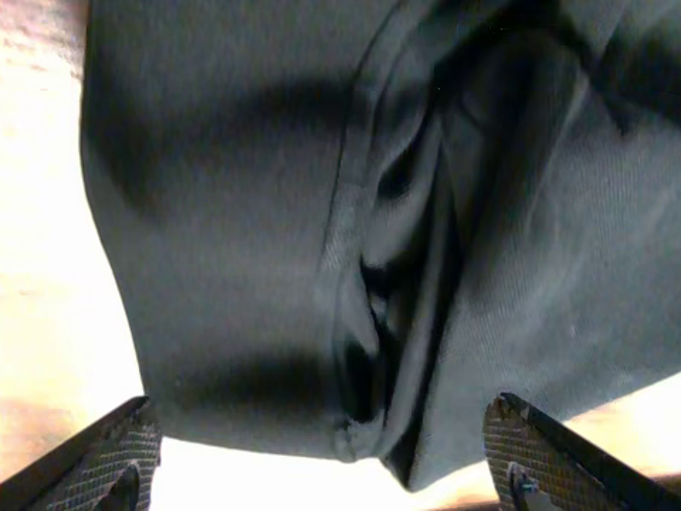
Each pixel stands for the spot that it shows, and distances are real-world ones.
The distance of the spot at (502,457) from the spot at (139,418) is about three inches.
The image puts the spot at (321,66) at a depth of four inches.
The spot at (502,457) is at a depth of four inches.
The straight-line distance between the spot at (571,446) and the spot at (321,66) is four inches.
In this photo, of the spot at (281,92) and the spot at (108,325), the more distant one is the spot at (108,325).
The depth at the spot at (139,418) is four inches.
Relative to the camera, the spot at (571,446) sits at a depth of three inches.
